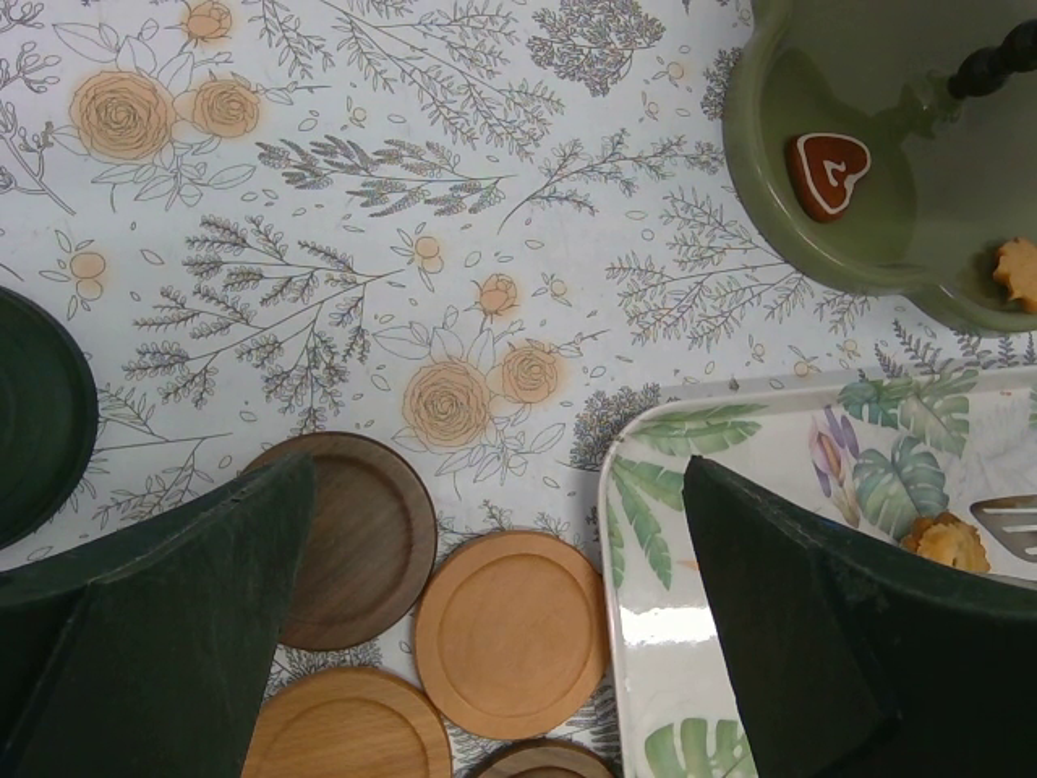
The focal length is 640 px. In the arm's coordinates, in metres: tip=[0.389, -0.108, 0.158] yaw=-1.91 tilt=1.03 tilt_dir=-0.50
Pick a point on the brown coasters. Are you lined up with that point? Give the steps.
Brown coasters: at (511, 632)
Going straight down, the gripper lands at: (425, 475)
Offset right in the picture: about 0.038 m
Offset up in the picture: about -0.068 m
Picture right, in the arm's axes = (cos(yaw), sin(yaw)) = (cos(-1.91), sin(-1.91)) = (-0.333, -0.943)
Picture up, in the arm's axes = (-sin(yaw), cos(yaw)) = (0.943, -0.333)
Move = offset right * picture right + offset up * picture up = 0.038 * (-0.333, -0.943) + (-0.068) * (0.943, -0.333) = (-0.077, -0.013) m
Target = tip + move = (0.389, -0.108) + (-0.077, -0.013) = (0.312, -0.121) m
Length of the move = sqrt((-0.077)^2 + (-0.013)^2) = 0.078 m
Lined up (within 0.02 m)? 0.078 >= 0.02, so no
